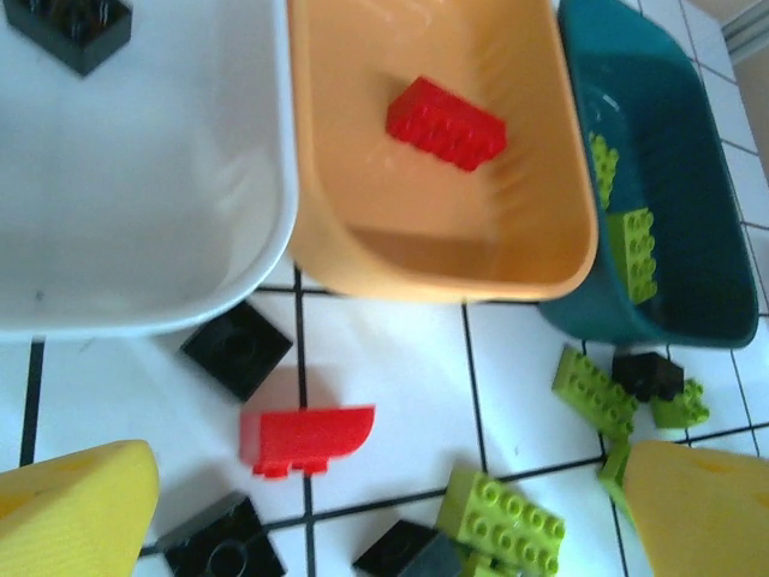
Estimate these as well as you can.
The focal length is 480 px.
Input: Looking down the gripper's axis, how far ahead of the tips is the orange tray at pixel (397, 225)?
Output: 7.1 inches
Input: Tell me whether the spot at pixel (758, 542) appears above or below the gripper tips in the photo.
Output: below
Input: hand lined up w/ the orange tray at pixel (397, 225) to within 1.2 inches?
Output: yep
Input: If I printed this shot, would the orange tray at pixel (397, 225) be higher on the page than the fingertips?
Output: yep
